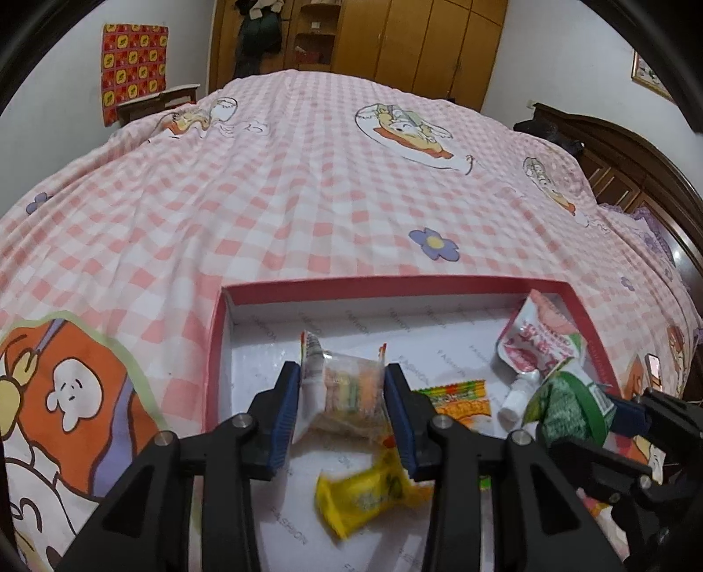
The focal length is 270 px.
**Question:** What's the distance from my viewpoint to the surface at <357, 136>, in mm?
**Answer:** 435 mm.

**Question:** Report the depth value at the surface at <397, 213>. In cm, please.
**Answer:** 26.6 cm.

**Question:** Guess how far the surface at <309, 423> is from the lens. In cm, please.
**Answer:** 10.7 cm.

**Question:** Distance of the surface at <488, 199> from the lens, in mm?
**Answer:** 379 mm.

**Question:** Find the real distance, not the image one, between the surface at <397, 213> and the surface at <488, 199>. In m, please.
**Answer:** 0.232 m.

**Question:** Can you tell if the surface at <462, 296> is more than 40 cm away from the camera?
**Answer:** No.

